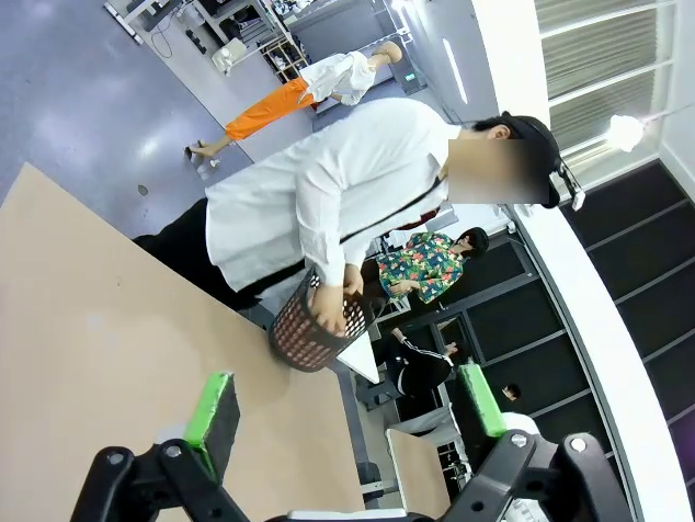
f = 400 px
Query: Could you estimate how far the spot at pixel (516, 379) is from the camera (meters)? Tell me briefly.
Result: 4.17 m from the camera.
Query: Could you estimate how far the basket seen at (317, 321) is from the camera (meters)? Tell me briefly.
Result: 0.94 m from the camera.
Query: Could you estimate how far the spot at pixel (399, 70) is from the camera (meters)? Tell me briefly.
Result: 6.08 m from the camera.
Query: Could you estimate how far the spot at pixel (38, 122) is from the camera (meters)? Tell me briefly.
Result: 1.40 m from the camera.
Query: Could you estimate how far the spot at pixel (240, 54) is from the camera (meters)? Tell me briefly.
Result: 4.06 m from the camera.
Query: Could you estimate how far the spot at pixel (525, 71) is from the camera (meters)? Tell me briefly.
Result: 3.46 m from the camera.
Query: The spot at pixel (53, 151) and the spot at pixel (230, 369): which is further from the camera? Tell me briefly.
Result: I'd go with the spot at pixel (53, 151).
